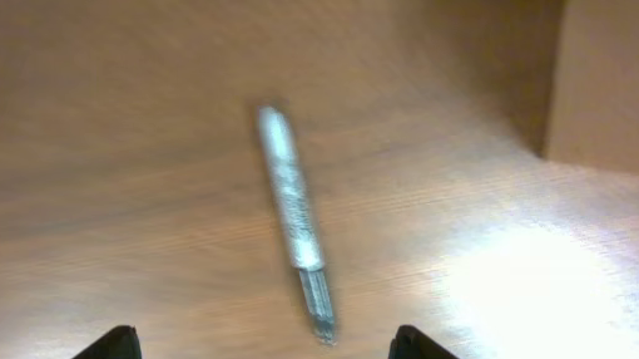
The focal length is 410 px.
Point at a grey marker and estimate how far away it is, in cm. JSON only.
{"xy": [273, 124], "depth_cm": 21.1}
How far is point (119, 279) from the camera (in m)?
0.223
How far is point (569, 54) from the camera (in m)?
0.218
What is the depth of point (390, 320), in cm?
24.2
